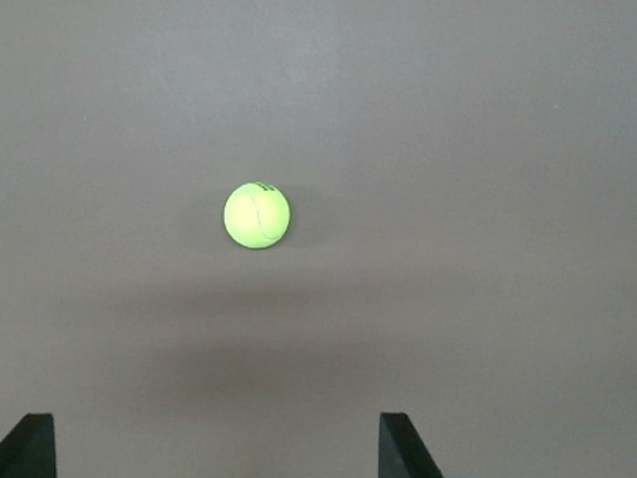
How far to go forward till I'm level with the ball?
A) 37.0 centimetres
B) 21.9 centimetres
A) 37.0 centimetres
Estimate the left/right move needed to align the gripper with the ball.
right by 1.3 centimetres
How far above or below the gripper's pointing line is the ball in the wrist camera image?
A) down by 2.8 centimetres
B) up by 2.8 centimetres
B) up by 2.8 centimetres
